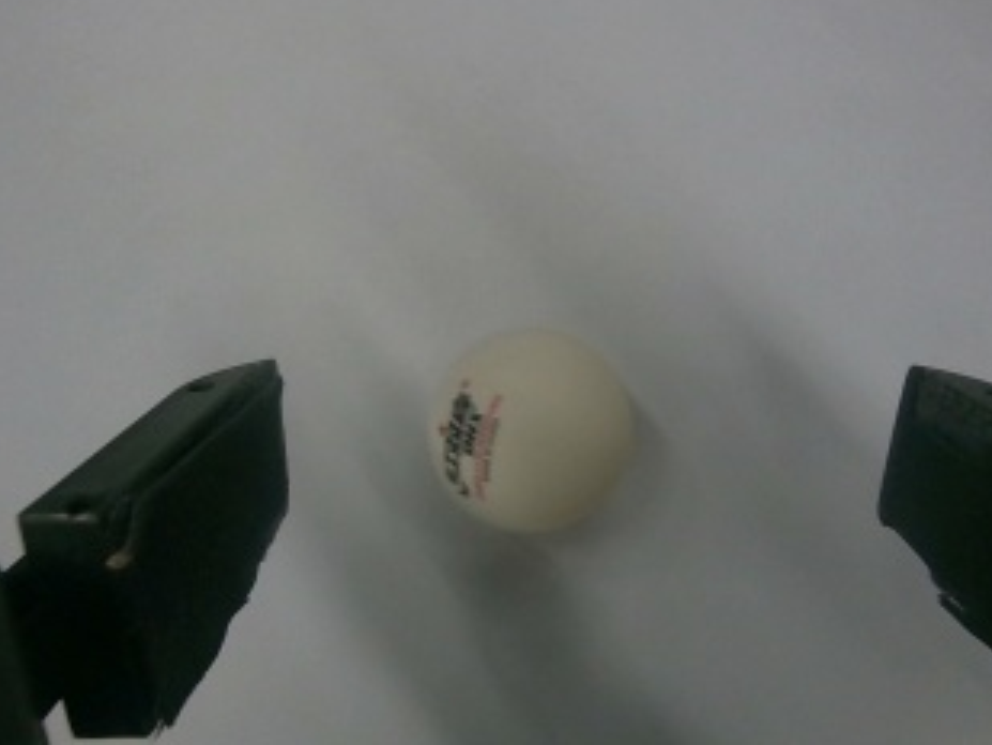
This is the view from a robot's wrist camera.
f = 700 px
The distance between the lens and the white table tennis ball at (x=531, y=415) is 0.123 metres.
The white table tennis ball at (x=531, y=415) is roughly 0.037 metres across.
